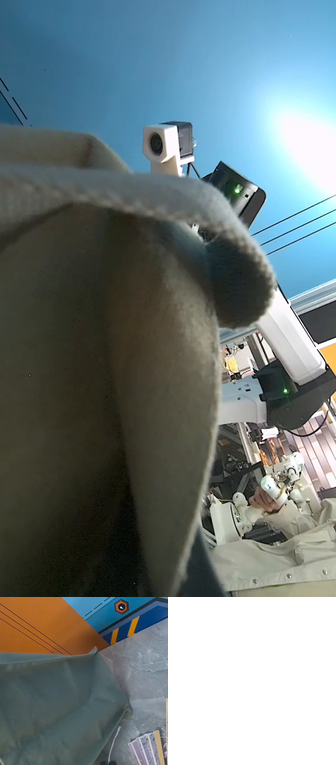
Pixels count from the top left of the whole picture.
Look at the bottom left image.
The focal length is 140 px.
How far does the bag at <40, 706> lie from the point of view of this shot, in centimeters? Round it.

23 centimeters

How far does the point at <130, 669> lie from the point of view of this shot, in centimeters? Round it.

45 centimeters

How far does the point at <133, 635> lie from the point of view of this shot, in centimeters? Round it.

50 centimeters

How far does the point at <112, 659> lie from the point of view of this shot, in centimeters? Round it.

54 centimeters

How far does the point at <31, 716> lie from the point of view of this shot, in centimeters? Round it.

22 centimeters

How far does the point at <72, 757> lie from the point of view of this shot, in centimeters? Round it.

24 centimeters

